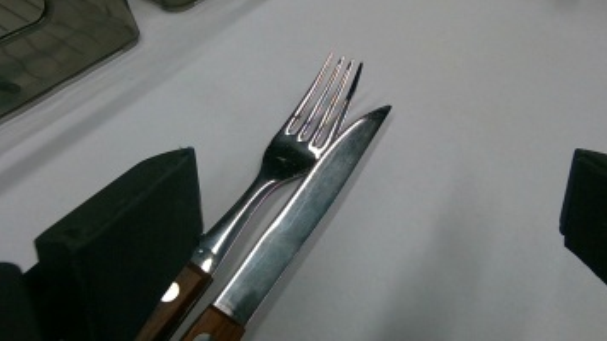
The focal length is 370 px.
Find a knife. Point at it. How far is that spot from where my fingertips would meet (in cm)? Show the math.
Where the fingertips would meet: at (379, 160), depth ≈ 11.4 cm
Knife: at (241, 294), depth ≈ 11.8 cm
Ahead = object depth - fingertip depth = 11.8 - 11.4 = 0.4 cm
Right of the fingertips ≈ -4.4 cm
Down from the fingertips ≈ 4.3 cm
Straight-line distance = √(ahead² + right² + down²) = √(0.4² + (-4.4)² + 4.3²) = 6.2 cm
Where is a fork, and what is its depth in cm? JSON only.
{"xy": [304, 138], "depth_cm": 16.2}
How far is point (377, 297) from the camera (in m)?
0.12
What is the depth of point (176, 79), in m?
0.18
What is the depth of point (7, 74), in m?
0.15
